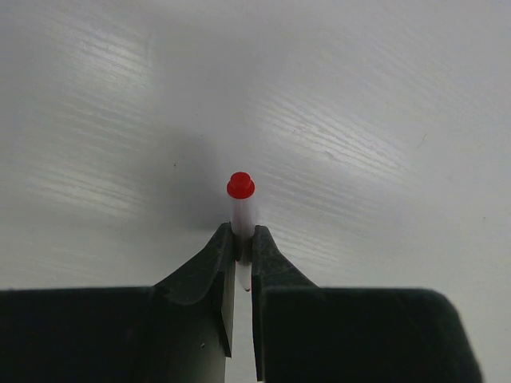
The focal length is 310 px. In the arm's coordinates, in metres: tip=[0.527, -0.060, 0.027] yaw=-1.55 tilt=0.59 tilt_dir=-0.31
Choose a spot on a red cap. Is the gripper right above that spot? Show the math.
Red cap: at (240, 187)
Where the gripper would land: (245, 229)
Offset right in the image ≈ -0.007 m
Offset up in the image ≈ 0.031 m
Image right, in the arm's axes = (cos(yaw), sin(yaw)) = (cos(-1.55), sin(-1.55)) = (0.021, -1.000)
Image up, in the arm's axes = (-sin(yaw), cos(yaw)) = (1.000, 0.021)
Move = offset right * image right + offset up * image up = -0.007 * (0.021, -1.000) + 0.031 * (1.000, 0.021) = (0.031, 0.008) m
Target = tip + move = (0.527, -0.060) + (0.031, 0.008) = (0.558, -0.052) m
Distance to move = sqrt(0.031^2 + 0.008^2) = 0.032 m
Lined up (within 0.02 m)? 0.032 >= 0.02, so no
